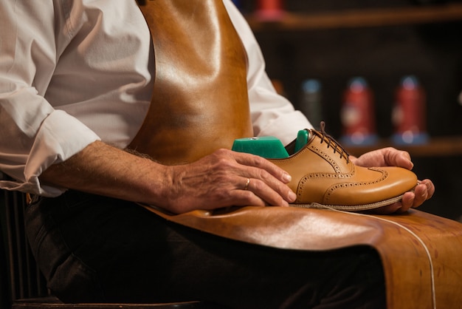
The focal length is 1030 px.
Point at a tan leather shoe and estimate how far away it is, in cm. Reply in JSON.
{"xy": [341, 178], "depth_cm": 156.3}
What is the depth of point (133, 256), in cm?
155.0
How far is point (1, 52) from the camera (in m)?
1.613
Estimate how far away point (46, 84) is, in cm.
165.7
